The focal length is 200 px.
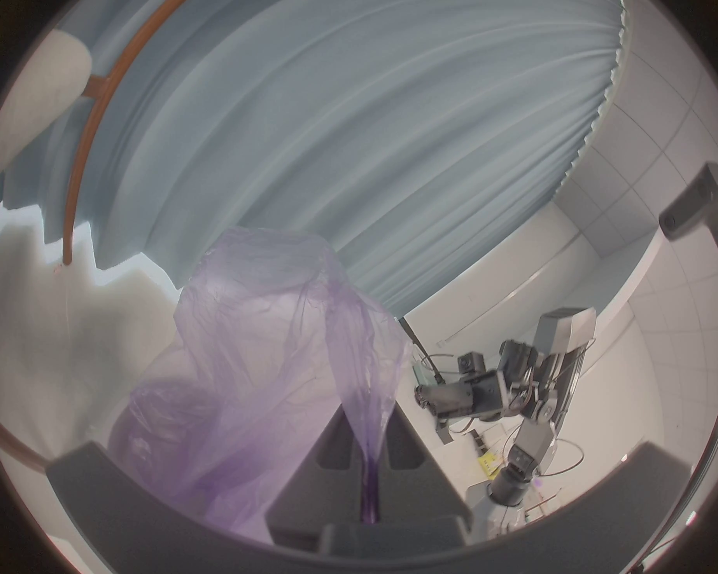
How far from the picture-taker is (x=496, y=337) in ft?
6.800

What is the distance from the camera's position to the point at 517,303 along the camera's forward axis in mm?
1995

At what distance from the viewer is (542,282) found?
1876 mm

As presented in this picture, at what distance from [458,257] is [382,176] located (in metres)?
1.333

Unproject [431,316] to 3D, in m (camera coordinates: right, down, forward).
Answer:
(0.908, 0.365, 2.405)

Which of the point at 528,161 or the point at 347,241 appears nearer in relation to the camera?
the point at 347,241

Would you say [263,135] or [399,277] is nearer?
[263,135]

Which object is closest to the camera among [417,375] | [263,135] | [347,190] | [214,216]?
[263,135]

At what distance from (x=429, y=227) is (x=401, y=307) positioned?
124.0 centimetres

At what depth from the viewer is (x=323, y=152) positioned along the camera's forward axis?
43.6 cm

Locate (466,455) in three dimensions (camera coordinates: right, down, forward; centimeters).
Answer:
(107.7, 170.0, 149.2)

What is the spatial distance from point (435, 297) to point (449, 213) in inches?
64.26

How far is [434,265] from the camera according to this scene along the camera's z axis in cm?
147.2

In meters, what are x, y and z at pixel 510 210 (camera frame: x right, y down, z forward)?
(1.266, -0.639, 1.363)

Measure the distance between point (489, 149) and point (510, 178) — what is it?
16.97 inches

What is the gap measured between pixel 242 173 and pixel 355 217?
382 mm

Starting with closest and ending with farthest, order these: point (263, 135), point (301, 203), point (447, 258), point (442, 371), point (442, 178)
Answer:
point (263, 135) → point (301, 203) → point (442, 178) → point (447, 258) → point (442, 371)

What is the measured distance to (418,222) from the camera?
0.871 m

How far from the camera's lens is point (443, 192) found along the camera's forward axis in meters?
0.754

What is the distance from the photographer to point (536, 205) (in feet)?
5.498

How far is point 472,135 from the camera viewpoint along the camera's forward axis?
53.5cm

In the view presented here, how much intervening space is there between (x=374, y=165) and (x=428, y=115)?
20.0 cm

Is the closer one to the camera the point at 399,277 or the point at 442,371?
the point at 399,277
